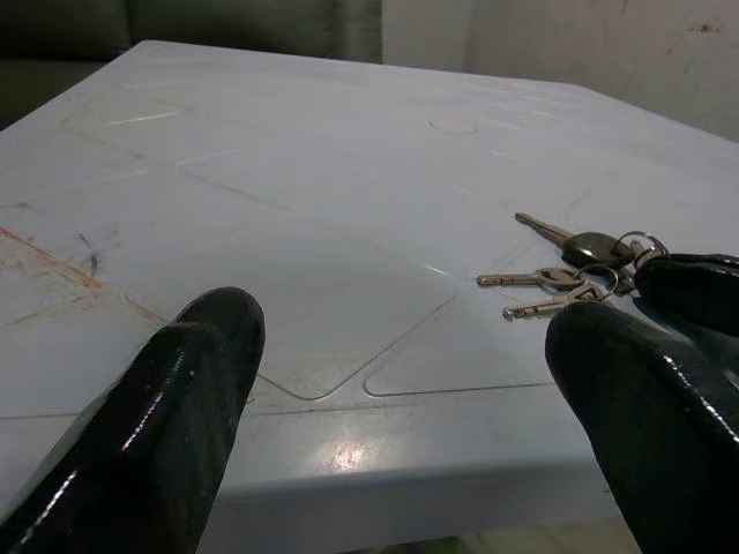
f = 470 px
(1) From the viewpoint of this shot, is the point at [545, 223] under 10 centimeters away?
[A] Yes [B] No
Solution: B
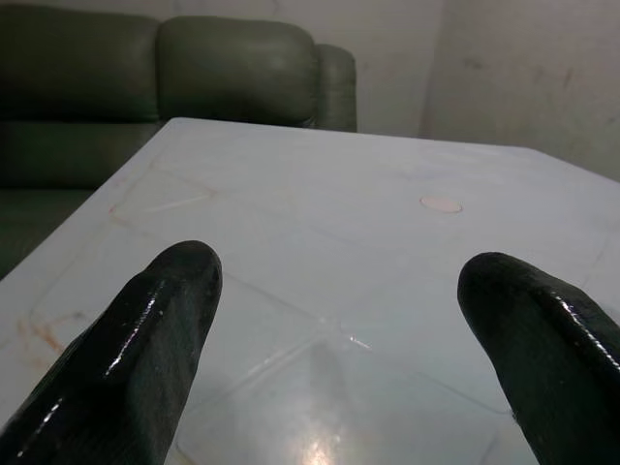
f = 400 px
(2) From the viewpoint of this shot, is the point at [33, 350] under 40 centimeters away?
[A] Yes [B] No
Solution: A
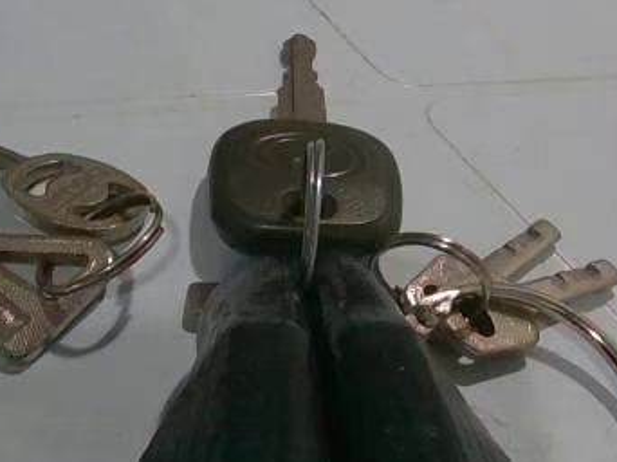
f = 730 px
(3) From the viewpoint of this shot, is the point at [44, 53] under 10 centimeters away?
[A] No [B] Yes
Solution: A
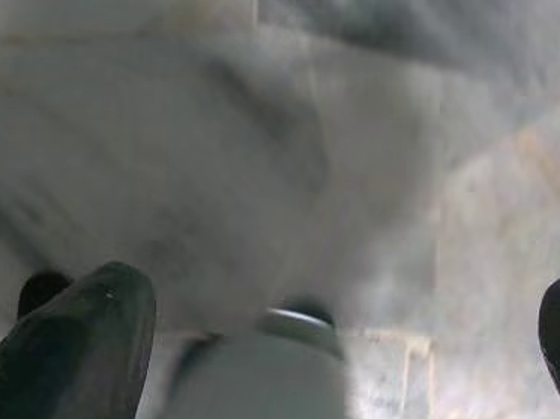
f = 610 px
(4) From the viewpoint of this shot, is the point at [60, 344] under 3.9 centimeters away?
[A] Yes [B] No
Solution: B
